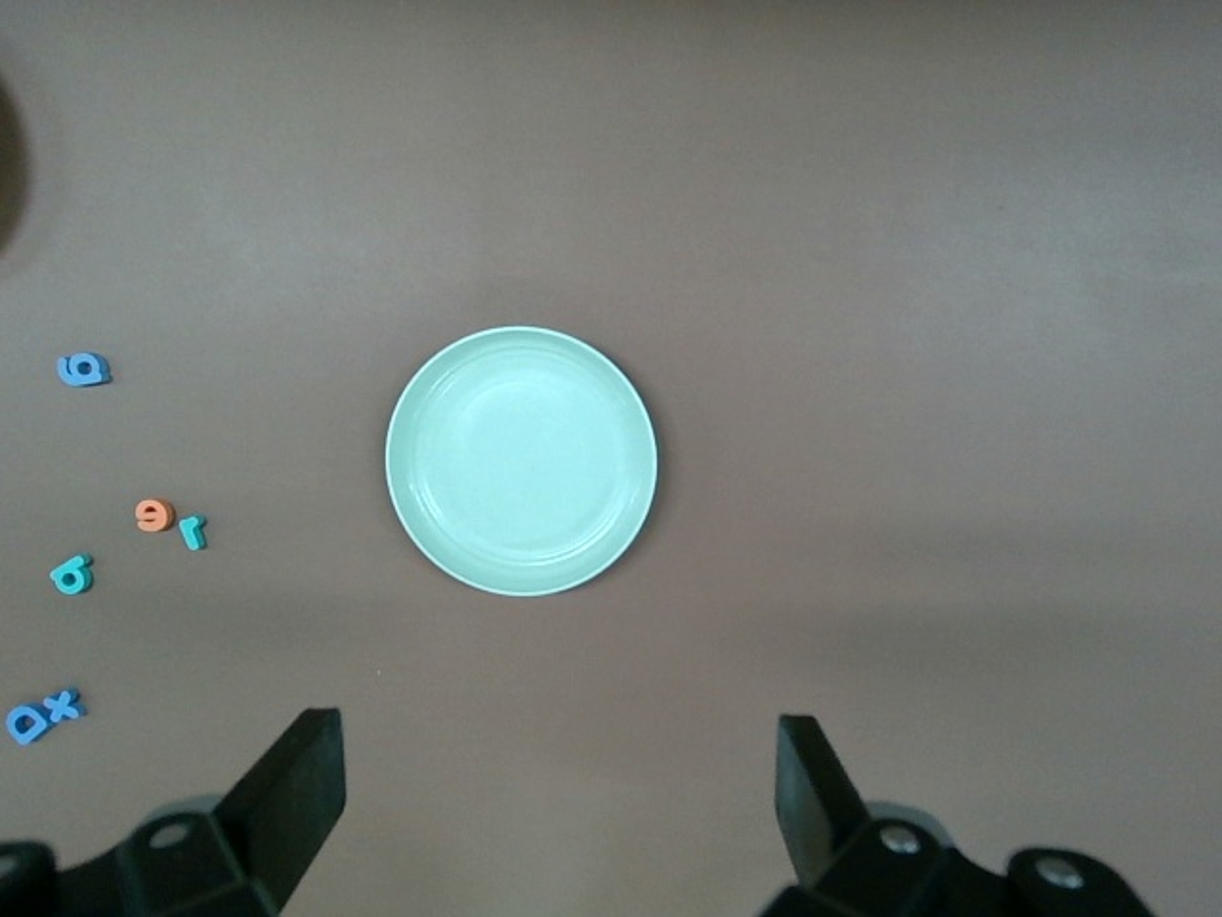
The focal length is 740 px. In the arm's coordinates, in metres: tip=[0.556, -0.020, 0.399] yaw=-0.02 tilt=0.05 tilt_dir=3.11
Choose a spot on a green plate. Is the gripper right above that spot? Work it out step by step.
Green plate: pixel (520, 461)
Spot straight below the gripper: (620, 481)
Gap right in the image ≈ -0.076 m
Gap up in the image ≈ 0.014 m
Image right, in the arm's axes = (cos(yaw), sin(yaw)) = (cos(-0.02), sin(-0.02)) = (1.000, -0.020)
Image up, in the arm's axes = (-sin(yaw), cos(yaw)) = (0.020, 1.000)
Move = gap right * image right + gap up * image up = -0.076 * (1.000, -0.020) + 0.014 * (0.020, 1.000) = (-0.076, 0.016) m
Target = tip + move = (0.556, -0.020) + (-0.076, 0.016) = (0.480, -0.004) m
Distance to move = sqrt((-0.076)^2 + 0.016^2) = 0.078 m
Lined up (within 0.02 m)? 0.078 >= 0.02, so no
